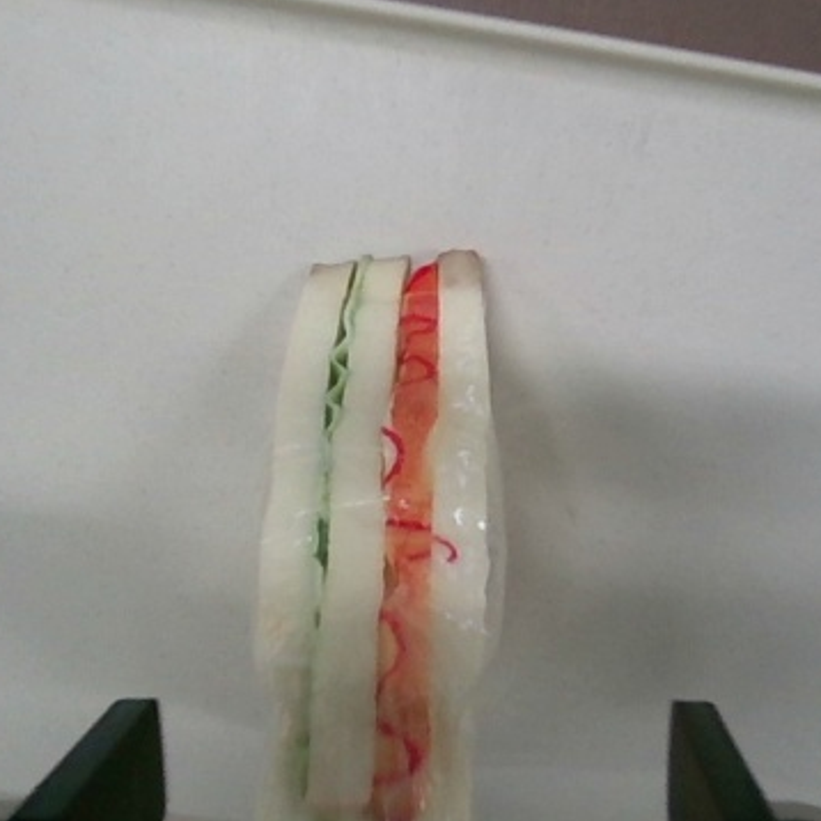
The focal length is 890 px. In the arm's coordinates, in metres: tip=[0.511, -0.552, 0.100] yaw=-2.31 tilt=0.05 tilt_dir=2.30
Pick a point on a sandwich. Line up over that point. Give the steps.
Sandwich: pixel (377, 583)
Spot straight below the gripper: (429, 680)
Error right in the image ≈ -0.011 m
Error up in the image ≈ 0.017 m
Image right, in the arm's axes = (cos(yaw), sin(yaw)) = (cos(-2.31), sin(-2.31)) = (-0.674, -0.739)
Image up, in the arm's axes = (-sin(yaw), cos(yaw)) = (0.739, -0.674)
Move = error right × image right + error up × image up = -0.011 × (-0.674, -0.739) + 0.017 × (0.739, -0.674) = (0.020, -0.003) m
Target = tip + move = (0.511, -0.552) + (0.020, -0.003) = (0.531, -0.555) m
Length of the move = √(0.020² + (-0.003)²) = 0.02022 m
Lined up already (within 0.02 m)? 0.02022 ≥ 0.02, so no
